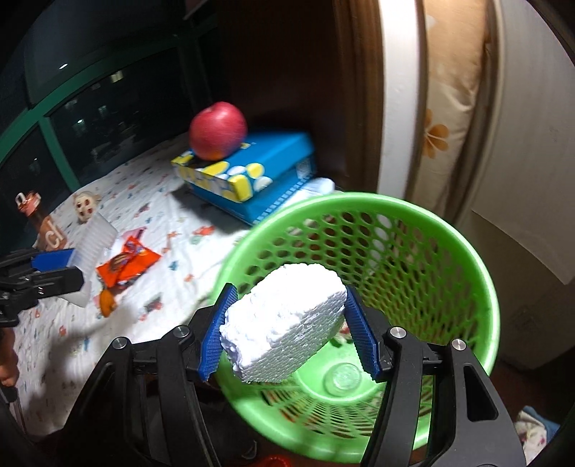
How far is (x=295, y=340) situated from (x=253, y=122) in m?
0.433

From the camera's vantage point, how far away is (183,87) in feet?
2.230

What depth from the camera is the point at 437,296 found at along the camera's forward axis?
0.737 ft

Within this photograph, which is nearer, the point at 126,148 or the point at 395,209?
the point at 395,209

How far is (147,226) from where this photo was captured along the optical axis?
383 mm

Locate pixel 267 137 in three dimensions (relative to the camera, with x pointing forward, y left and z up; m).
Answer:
(0.334, 0.036, 0.153)

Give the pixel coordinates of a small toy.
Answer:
(84,207)

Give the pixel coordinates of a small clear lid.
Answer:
[342,375]

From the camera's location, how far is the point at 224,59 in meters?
0.350

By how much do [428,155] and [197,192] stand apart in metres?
0.552

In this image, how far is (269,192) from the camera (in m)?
0.305

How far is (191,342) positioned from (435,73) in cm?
58.9

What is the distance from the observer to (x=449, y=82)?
0.302 meters

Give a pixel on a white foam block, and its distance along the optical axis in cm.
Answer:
[286, 319], 8.2 cm

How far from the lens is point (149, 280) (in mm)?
278

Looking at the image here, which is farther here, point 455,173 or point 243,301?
point 455,173

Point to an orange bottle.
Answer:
(42, 222)

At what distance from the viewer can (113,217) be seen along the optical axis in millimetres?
447

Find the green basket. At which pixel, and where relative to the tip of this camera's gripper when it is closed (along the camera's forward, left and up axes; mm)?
(463, 251), offset (51, -183, 16)

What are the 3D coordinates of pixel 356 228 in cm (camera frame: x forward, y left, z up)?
(27.7, -8.7, 0.4)

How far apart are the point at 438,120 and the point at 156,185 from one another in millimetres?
730

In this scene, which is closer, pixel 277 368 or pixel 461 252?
pixel 277 368
